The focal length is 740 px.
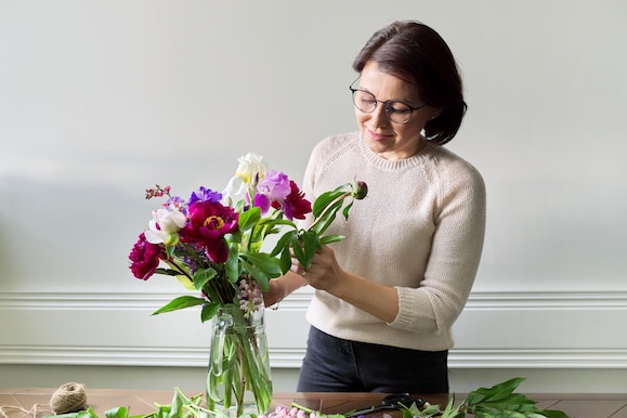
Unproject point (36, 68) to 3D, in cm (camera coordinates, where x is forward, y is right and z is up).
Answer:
(237, -89, 45)

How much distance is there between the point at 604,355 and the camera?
226 centimetres

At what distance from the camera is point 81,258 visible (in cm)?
240

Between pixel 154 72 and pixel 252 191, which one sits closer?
pixel 252 191

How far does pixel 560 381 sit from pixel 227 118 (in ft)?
4.34

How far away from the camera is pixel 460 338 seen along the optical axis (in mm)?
2292

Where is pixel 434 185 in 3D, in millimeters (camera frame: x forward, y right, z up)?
(1772, 291, 56)

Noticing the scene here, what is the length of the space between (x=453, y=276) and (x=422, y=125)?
1.21 ft

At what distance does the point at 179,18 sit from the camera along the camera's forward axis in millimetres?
2313

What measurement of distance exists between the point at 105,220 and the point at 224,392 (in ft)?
4.14

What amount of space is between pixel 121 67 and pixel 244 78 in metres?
0.39

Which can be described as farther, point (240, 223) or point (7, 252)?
point (7, 252)

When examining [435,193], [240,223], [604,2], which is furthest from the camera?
[604,2]

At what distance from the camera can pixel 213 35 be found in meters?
2.31

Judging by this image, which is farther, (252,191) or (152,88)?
(152,88)

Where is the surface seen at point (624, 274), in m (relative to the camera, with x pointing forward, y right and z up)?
(2.25, 0.95, -0.20)

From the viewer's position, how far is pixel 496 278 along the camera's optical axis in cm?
228

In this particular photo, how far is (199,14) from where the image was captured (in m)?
2.31

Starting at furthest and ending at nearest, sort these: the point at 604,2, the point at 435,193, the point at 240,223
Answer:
the point at 604,2, the point at 435,193, the point at 240,223

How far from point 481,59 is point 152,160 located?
3.52ft

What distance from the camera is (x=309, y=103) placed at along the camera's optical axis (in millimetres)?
2301

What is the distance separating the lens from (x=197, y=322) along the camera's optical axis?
2371 mm

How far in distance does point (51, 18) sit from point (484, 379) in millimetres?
1782
